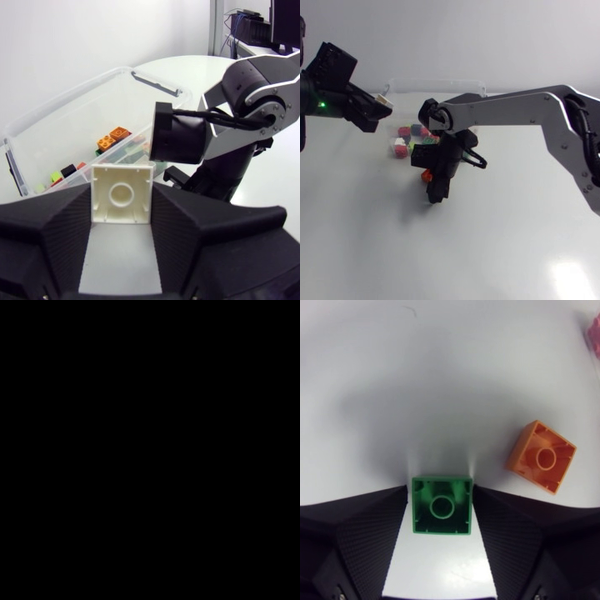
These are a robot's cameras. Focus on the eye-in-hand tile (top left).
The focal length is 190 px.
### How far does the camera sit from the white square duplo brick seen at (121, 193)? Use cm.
9.9 cm

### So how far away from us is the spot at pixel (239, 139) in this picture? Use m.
0.185 m

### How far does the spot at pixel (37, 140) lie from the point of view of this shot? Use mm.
301 mm

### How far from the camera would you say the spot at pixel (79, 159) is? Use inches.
15.7 in

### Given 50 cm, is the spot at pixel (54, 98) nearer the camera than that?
yep

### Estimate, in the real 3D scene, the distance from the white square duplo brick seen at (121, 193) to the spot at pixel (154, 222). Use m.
0.023 m

